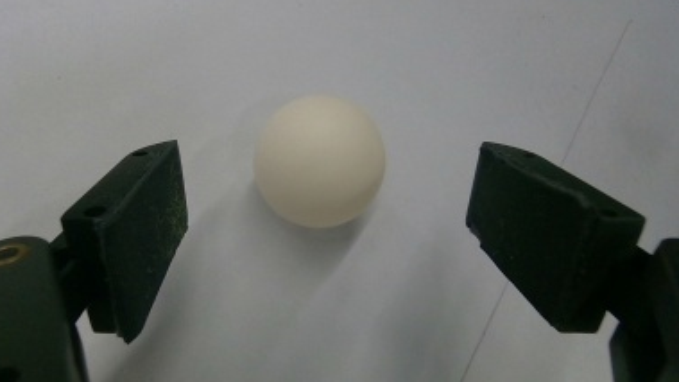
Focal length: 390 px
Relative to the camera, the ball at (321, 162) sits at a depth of 10.3cm.
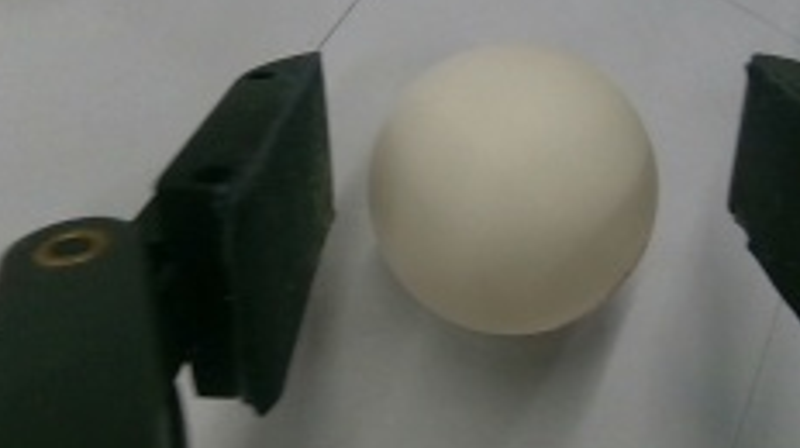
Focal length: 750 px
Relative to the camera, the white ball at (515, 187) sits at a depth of 8.8cm.
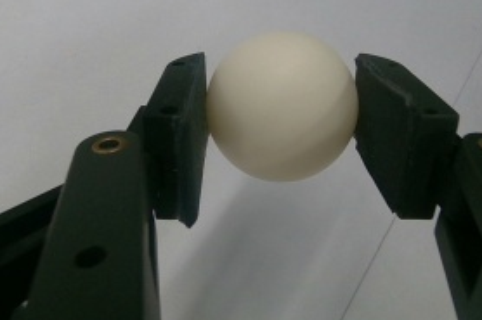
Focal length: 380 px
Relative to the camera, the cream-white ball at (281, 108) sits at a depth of 9.2cm.
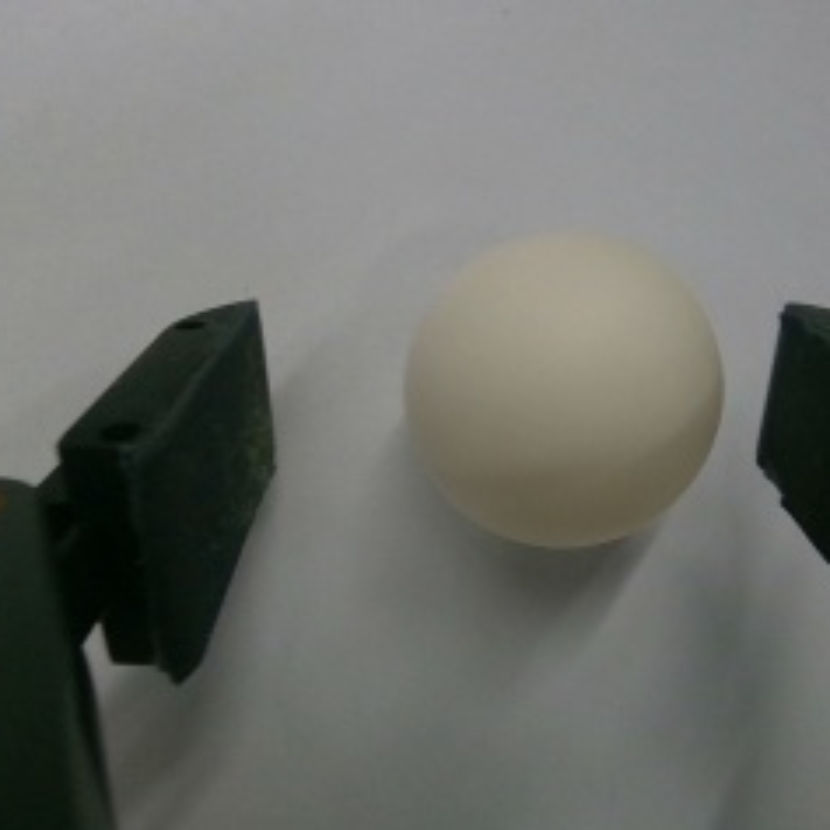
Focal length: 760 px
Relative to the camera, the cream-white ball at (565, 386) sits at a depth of 8.1cm.
